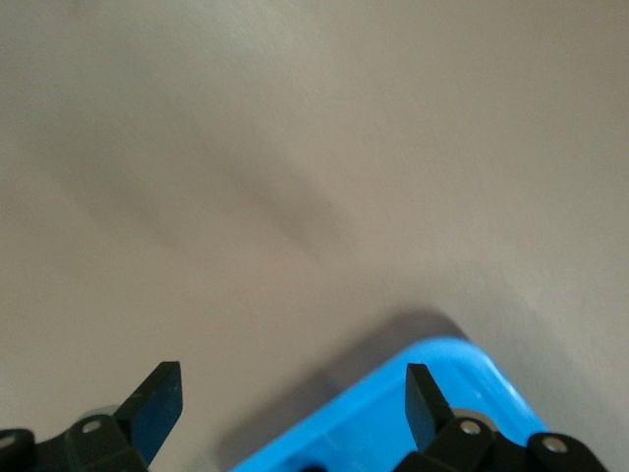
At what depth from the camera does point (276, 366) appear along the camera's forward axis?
285 mm

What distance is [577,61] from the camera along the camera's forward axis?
0.758ft

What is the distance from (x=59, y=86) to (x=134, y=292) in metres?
0.156

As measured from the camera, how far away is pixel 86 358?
0.301 meters

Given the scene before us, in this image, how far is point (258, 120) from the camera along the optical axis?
0.257 m

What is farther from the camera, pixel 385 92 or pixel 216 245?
pixel 216 245

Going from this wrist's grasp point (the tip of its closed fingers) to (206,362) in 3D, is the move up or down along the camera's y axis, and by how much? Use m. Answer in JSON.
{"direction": "down", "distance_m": 0.031}

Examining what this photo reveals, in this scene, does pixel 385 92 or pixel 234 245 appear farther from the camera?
pixel 234 245

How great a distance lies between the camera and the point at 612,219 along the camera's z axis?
244mm

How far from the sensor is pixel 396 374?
9.49 inches

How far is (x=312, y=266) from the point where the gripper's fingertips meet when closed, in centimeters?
11.4

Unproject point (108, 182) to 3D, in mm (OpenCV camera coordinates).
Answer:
(-152, -42, 275)

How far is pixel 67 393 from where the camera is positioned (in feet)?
1.011

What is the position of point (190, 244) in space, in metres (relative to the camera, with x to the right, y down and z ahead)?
(-0.093, 0.003, 0.276)

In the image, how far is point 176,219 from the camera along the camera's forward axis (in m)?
0.275

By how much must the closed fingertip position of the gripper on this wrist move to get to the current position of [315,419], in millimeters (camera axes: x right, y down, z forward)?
(9, 57, 88)

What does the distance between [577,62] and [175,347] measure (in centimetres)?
33.5

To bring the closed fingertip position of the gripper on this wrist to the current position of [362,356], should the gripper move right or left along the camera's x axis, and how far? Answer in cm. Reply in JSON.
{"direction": "right", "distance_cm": 4.3}

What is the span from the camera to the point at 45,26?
0.261 m

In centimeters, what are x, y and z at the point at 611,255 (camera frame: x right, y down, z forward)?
(19.3, 1.0, 24.7)

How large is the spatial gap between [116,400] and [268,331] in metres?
0.142

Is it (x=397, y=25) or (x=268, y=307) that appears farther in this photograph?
(x=268, y=307)

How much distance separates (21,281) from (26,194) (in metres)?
0.070

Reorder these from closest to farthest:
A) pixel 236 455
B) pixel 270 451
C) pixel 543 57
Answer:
1. pixel 543 57
2. pixel 270 451
3. pixel 236 455

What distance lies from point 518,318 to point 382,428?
0.412ft

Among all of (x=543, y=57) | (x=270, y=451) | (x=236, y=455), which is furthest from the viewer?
(x=236, y=455)

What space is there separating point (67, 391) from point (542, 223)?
1.252 feet
